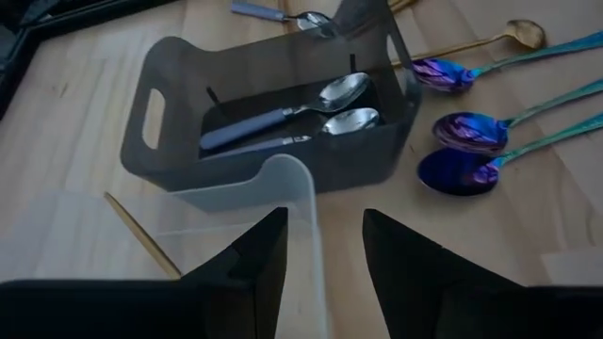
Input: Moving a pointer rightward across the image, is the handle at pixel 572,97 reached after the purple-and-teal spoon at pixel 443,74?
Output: yes
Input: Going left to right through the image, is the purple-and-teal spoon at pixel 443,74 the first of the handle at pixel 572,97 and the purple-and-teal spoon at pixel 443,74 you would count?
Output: yes
